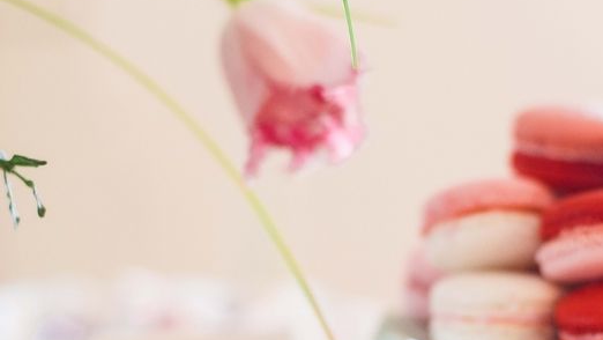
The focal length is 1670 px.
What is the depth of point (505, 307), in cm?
55.9
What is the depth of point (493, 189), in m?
0.58
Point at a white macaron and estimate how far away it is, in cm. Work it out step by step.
Location: (493, 315)
Endpoints: (431, 312), (552, 317)
Size in pixels = sqrt((552 - 431)^2 + (317 - 312)^2) = 121 px
Actual size ≈ 4.1 cm
Distance from the camera = focal length * actual size / size in pixels = 1670 * 4.1 / 121 = 56.6 cm
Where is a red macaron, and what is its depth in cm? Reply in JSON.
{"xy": [572, 146], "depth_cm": 58.3}
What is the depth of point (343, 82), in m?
0.53
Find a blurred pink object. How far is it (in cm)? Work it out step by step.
Location: (291, 82)
Endpoints: (250, 4), (333, 161)
Size in pixels = sqrt((333 - 250)^2 + (161 - 4)^2) = 178 px
Actual size ≈ 5.8 cm
Distance from the camera = focal length * actual size / size in pixels = 1670 * 5.8 / 178 = 54.4 cm
